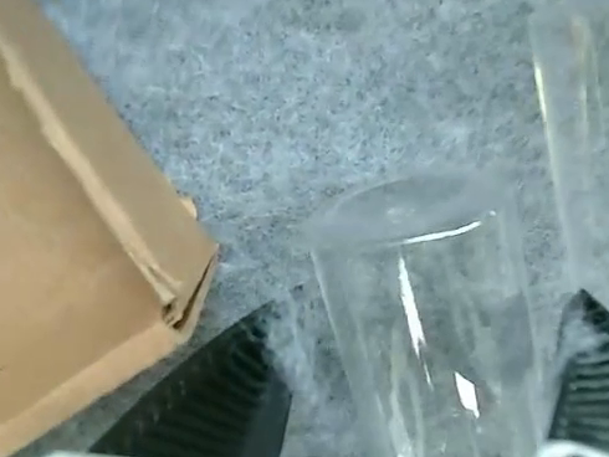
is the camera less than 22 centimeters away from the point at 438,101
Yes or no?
yes

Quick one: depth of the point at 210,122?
Estimated at 12.5 centimeters.

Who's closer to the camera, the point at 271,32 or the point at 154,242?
The point at 154,242, by the look of it.

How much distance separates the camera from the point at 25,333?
Around 13.8 centimeters.

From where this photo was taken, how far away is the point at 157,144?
I'd estimate 12.7 centimeters.

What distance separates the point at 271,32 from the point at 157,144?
Best guess: 3.5 centimeters.

